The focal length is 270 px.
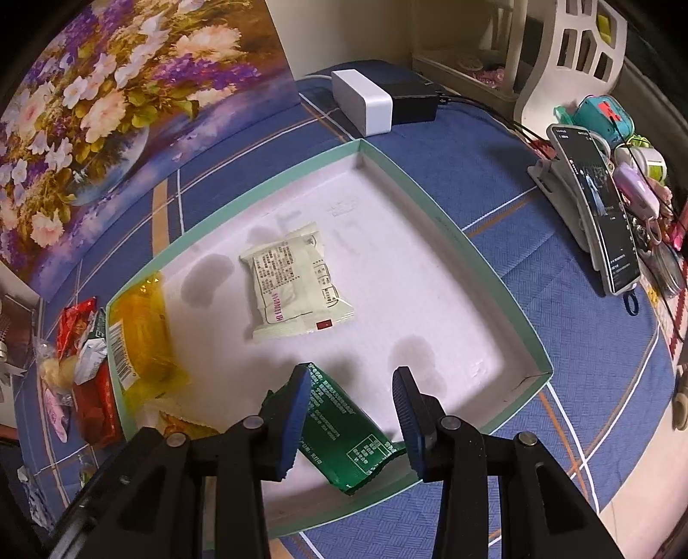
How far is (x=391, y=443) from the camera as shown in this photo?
0.403ft

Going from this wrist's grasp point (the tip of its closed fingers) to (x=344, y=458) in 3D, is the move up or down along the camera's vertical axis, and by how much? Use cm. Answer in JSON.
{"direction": "down", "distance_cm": 4.5}

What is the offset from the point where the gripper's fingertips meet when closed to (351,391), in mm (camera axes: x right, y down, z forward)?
(1, 18, 29)

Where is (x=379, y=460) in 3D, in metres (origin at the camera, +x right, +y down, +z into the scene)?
(0.016, 0.082, 0.119)

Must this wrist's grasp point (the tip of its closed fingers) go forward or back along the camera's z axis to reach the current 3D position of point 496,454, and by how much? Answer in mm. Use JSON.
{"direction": "back", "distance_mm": 67}

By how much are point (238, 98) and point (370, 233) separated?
0.263m

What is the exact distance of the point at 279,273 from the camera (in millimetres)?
169

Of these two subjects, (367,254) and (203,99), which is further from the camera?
(203,99)

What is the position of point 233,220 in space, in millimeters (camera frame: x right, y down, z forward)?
(-97, -69, 201)

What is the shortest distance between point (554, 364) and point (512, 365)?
40 millimetres

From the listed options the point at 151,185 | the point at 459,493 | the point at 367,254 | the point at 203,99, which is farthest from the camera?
the point at 151,185

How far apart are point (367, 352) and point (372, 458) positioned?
6.7 cm

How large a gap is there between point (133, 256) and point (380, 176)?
11.14 inches

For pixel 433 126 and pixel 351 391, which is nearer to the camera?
pixel 351 391

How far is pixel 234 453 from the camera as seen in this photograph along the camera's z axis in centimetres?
6.1

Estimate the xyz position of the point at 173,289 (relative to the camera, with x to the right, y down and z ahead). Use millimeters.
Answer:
(-157, -12, 199)

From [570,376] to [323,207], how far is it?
0.781 feet

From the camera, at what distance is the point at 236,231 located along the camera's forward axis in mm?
209

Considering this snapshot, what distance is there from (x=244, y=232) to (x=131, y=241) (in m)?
0.184

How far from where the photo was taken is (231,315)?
184 mm

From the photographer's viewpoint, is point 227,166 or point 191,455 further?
point 227,166

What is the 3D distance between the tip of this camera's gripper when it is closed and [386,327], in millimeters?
50

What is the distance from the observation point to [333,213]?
20.3 cm

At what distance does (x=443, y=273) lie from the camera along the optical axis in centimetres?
17.5

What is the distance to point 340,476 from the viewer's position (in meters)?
0.119

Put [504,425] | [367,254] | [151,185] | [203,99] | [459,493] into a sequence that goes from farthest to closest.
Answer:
[151,185] → [203,99] → [367,254] → [504,425] → [459,493]

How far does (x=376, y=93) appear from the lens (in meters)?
0.197
